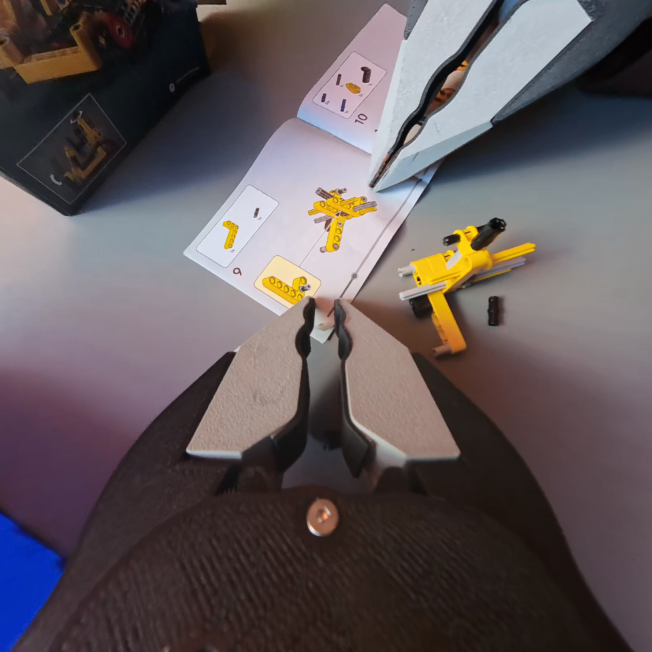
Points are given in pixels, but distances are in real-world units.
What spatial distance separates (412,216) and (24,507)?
256 millimetres

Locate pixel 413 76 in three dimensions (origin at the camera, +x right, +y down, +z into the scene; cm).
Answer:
(4.3, -12.2, 13.4)

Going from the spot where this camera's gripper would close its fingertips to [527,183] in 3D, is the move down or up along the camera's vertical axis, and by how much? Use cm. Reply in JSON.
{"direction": "up", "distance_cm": 7.6}

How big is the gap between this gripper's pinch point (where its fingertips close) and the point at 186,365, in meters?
0.084

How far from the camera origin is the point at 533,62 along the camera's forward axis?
11.7 centimetres

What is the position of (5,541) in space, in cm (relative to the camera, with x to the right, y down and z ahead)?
(-13.9, 9.3, 11.9)

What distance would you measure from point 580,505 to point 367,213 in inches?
7.37

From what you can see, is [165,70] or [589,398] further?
[165,70]

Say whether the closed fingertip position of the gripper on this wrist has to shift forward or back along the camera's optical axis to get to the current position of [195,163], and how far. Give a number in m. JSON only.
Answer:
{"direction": "forward", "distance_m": 0.028}

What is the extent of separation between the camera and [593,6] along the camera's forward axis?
105mm

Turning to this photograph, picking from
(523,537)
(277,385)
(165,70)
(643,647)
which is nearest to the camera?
(523,537)

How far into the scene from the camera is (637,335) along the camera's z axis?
0.150 meters

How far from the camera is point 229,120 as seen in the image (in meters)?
0.188

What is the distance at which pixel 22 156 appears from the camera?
13.5cm

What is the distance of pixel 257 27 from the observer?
209 millimetres

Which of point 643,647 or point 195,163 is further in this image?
point 195,163

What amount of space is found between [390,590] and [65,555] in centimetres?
17.1

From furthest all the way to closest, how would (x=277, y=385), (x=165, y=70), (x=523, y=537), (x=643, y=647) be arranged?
(x=165, y=70) > (x=643, y=647) > (x=277, y=385) > (x=523, y=537)

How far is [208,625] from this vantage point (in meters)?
0.038

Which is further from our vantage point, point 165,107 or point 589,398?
point 165,107

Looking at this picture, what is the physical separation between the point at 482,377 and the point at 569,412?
46mm

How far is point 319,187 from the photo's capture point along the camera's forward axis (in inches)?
6.88

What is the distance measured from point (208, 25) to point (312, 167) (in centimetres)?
15.4

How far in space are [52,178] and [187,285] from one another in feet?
0.299

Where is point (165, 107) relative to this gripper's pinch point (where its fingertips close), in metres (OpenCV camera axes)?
(-0.109, -0.134, 0.035)

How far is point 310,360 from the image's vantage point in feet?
0.490

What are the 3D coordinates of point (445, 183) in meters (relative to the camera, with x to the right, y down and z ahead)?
(0.077, -0.091, 0.175)
